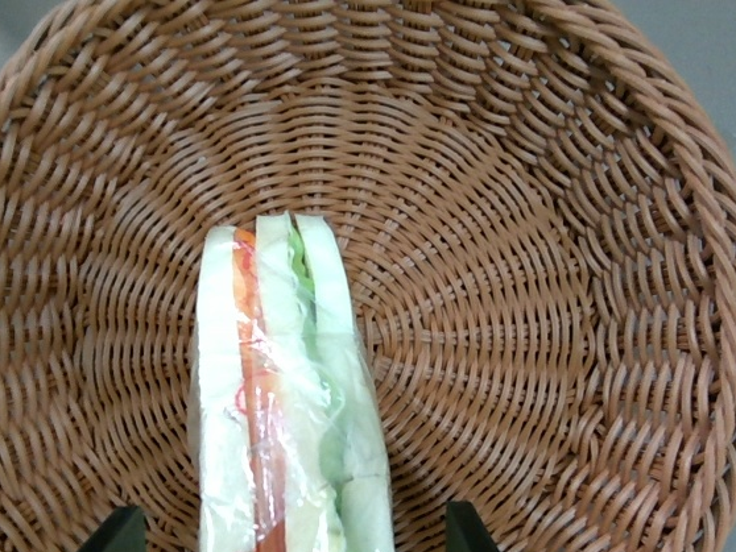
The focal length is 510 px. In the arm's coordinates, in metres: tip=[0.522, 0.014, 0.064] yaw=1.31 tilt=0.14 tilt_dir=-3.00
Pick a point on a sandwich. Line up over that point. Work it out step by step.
Sandwich: at (290, 461)
Spot straight below the gripper: (291, 487)
Gap right in the image ≈ 0.004 m
Gap up in the image ≈ 0.020 m
Image right, in the arm's axes = (cos(yaw), sin(yaw)) = (cos(1.31), sin(1.31)) = (0.258, 0.966)
Image up, in the arm's axes = (-sin(yaw), cos(yaw)) = (-0.966, 0.258)
Move = gap right * image right + gap up * image up = 0.004 * (0.258, 0.966) + 0.020 * (-0.966, 0.258) = (-0.018, 0.009) m
Goal = tip + move = (0.522, 0.014) + (-0.018, 0.009) = (0.504, 0.023) m
Distance to move = sqrt((-0.018)^2 + 0.009^2) = 0.02012 m
Lined up before moving (within 0.02 m)? 0.02012 >= 0.02, so no
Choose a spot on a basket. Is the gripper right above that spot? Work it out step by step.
Basket: at (537, 264)
Spot straight below the gripper: (291, 487)
Gap right in the image ≈ 0.095 m
Gap up in the image ≈ 0.074 m
Image right, in the arm's axes = (cos(yaw), sin(yaw)) = (cos(1.31), sin(1.31)) = (0.258, 0.966)
Image up, in the arm's axes = (-sin(yaw), cos(yaw)) = (-0.966, 0.258)
Move = gap right * image right + gap up * image up = 0.095 * (0.258, 0.966) + 0.074 * (-0.966, 0.258) = (-0.047, 0.111) m
Goal = tip + move = (0.522, 0.014) + (-0.047, 0.111) = (0.475, 0.125) m
Distance to move = sqrt((-0.047)^2 + 0.111^2) = 0.121 m
Lined up (within 0.02 m)? 0.121 >= 0.02, so no
